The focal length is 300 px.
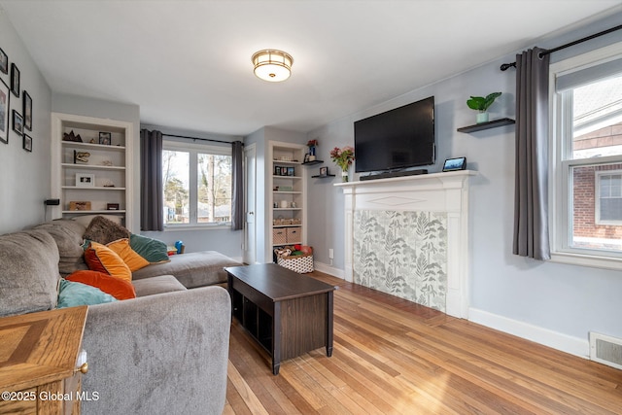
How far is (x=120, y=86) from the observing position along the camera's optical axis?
3246mm

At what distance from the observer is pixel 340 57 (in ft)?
8.63

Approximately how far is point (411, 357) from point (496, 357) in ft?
2.02

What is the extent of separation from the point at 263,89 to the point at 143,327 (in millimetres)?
2835

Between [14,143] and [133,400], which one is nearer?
[133,400]

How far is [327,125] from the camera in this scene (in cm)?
484

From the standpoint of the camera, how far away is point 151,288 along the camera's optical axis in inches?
89.6

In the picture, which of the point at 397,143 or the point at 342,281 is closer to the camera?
the point at 397,143

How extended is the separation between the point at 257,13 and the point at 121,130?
2.97 meters

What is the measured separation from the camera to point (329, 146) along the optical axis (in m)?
4.79

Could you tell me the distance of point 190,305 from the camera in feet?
4.16

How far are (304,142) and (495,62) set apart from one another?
10.4ft

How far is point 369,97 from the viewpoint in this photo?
12.0 feet

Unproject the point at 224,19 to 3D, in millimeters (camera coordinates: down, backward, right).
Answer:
(-1307, -2086, -599)

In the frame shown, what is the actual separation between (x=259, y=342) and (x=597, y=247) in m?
2.58

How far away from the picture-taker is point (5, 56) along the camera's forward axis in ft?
6.59

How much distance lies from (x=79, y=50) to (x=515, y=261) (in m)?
4.11

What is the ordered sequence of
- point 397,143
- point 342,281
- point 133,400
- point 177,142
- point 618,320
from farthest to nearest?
1. point 177,142
2. point 342,281
3. point 397,143
4. point 618,320
5. point 133,400

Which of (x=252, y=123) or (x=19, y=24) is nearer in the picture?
(x=19, y=24)

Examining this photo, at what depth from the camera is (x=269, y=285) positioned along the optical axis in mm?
2262

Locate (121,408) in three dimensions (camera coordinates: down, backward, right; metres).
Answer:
(0.76, -1.13, -0.71)

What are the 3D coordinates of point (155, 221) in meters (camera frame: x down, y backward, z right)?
(0.22, -4.74, -2.46)

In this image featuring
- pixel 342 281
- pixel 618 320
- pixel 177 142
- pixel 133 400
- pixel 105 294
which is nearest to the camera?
pixel 133 400
